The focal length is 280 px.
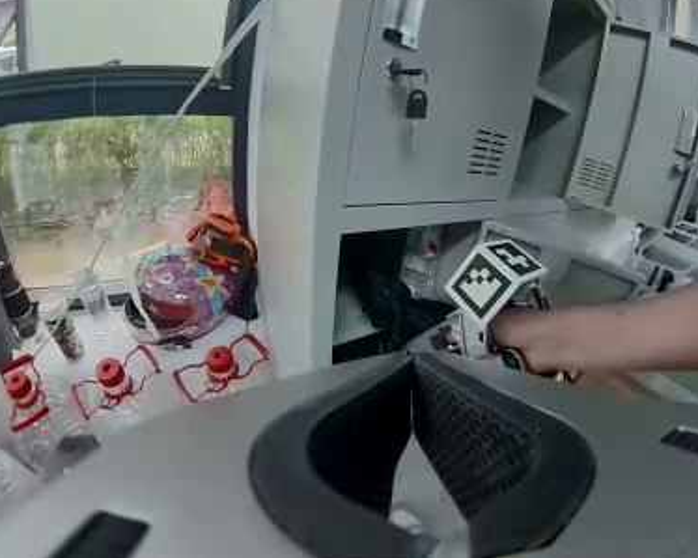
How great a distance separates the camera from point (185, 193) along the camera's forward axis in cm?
86.0

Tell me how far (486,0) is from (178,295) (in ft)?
3.04

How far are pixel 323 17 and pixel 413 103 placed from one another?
124mm

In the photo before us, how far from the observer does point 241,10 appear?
0.59 metres

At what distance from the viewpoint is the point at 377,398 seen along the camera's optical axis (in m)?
0.09

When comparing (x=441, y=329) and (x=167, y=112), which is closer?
(x=441, y=329)

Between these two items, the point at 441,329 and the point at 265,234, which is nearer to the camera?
the point at 441,329

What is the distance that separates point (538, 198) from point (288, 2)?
568mm

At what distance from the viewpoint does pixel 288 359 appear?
524 mm

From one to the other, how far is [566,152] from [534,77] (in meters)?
0.31

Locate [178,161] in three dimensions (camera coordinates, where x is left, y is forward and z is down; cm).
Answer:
(55.1, 79.7, -34.1)

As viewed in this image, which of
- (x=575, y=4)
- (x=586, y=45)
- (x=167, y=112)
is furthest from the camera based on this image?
(x=167, y=112)

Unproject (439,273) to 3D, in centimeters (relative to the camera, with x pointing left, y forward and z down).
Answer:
(-17.9, 54.5, -0.8)

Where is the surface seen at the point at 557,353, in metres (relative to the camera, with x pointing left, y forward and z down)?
(-0.211, 0.247, 0.088)

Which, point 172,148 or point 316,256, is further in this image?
point 172,148

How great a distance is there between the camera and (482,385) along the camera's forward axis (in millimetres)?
82

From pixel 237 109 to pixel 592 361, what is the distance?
0.99 m

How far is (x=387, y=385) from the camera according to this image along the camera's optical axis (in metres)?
0.10

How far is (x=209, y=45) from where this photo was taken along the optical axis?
25.05 inches

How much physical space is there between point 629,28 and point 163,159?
1.29 meters

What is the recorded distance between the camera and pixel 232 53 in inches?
25.38

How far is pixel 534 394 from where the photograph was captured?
7.2 cm

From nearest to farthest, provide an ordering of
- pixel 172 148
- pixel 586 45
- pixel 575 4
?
pixel 575 4 → pixel 586 45 → pixel 172 148
